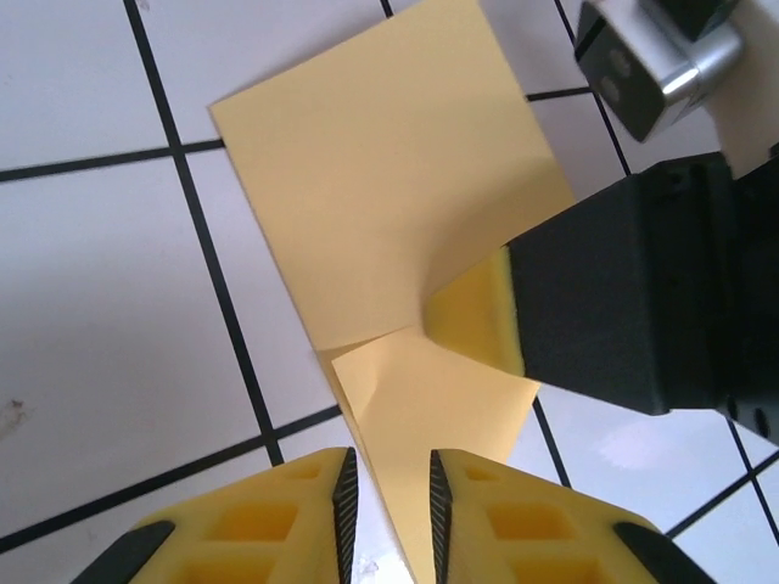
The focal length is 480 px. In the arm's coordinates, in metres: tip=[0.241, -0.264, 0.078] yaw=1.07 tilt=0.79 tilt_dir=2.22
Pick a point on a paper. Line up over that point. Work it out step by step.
Paper: at (393, 158)
Spot straight below the gripper: (312, 449)
Error right in the picture ~ 0.028 m
Error up in the picture ~ 0.110 m
Picture right, in the arm's axes = (cos(yaw), sin(yaw)) = (cos(1.07), sin(1.07)) = (0.480, 0.877)
Picture up, in the arm's axes = (-sin(yaw), cos(yaw)) = (-0.877, 0.480)
Move = error right * picture right + error up * picture up = 0.028 * (0.480, 0.877) + 0.110 * (-0.877, 0.480) = (-0.083, 0.077) m
Target = tip + move = (0.241, -0.264) + (-0.083, 0.077) = (0.158, -0.187) m
Length of the move = sqrt((-0.083)**2 + 0.077**2) = 0.113 m
Already lined up (within 0.02 m)? 0.113 >= 0.02, so no
